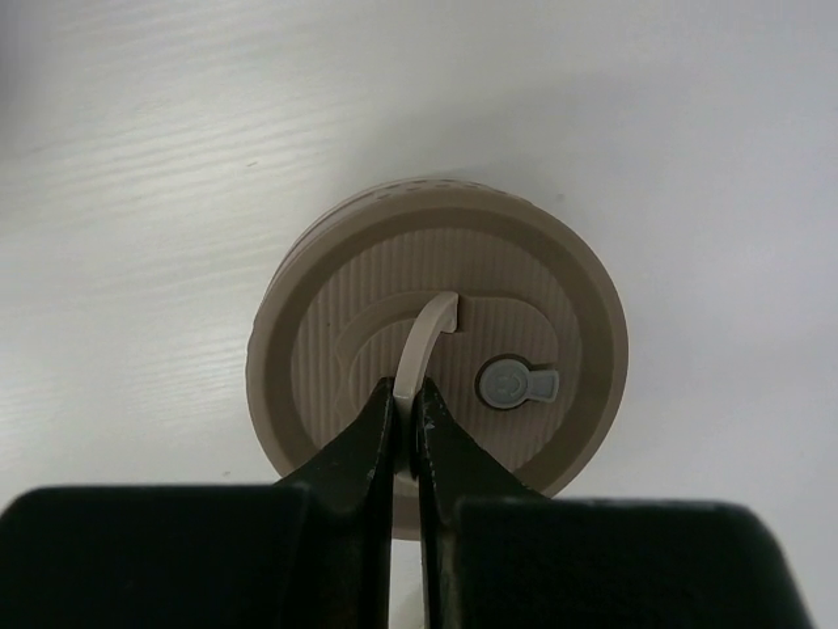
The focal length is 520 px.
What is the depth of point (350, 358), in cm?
14.7
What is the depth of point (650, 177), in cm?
20.1
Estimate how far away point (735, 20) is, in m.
0.187
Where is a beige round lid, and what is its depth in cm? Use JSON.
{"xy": [347, 294], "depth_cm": 14.4}
